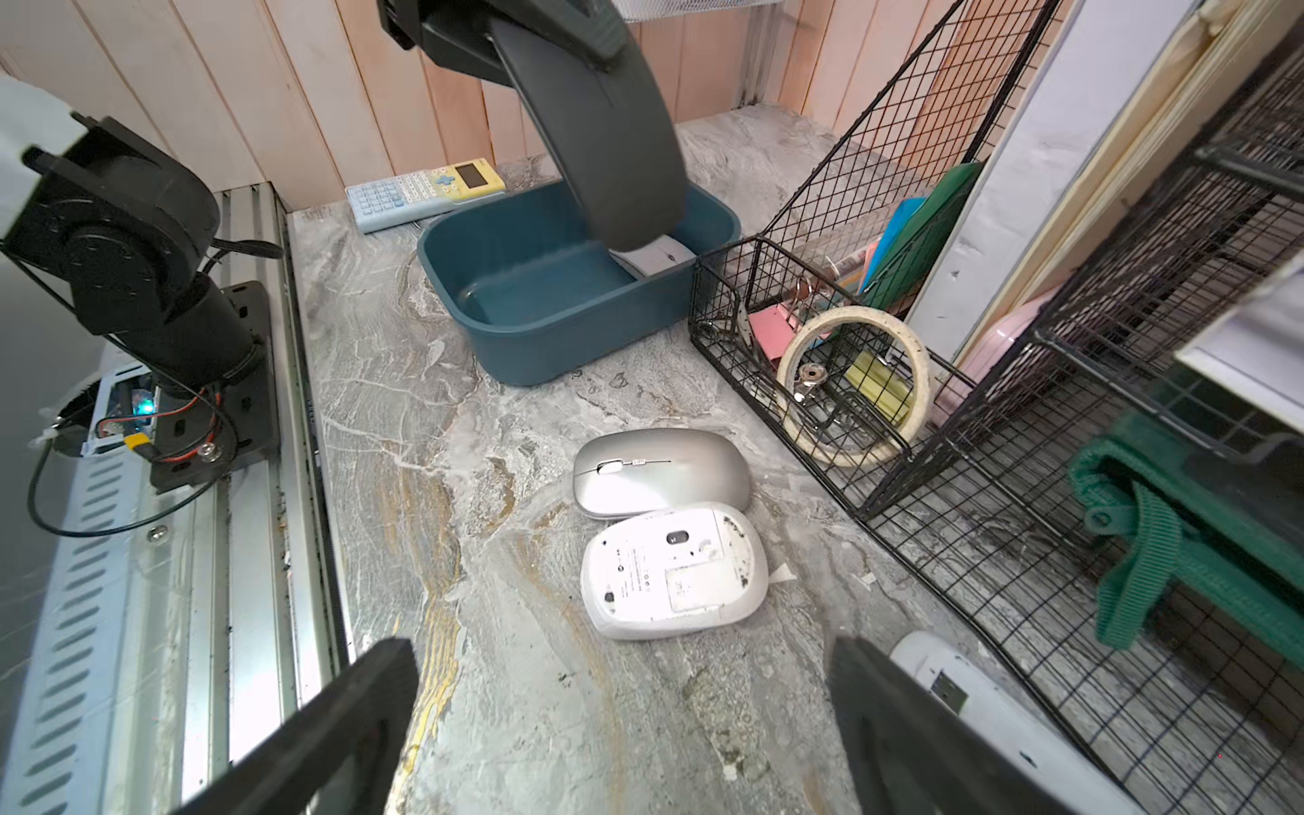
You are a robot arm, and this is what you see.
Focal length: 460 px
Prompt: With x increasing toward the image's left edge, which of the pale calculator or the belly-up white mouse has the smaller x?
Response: The belly-up white mouse.

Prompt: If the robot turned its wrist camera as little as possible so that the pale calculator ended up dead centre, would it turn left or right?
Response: Left.

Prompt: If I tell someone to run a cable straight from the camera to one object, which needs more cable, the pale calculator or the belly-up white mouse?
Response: The pale calculator.

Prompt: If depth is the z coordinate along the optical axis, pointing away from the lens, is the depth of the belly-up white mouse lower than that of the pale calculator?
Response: Yes.

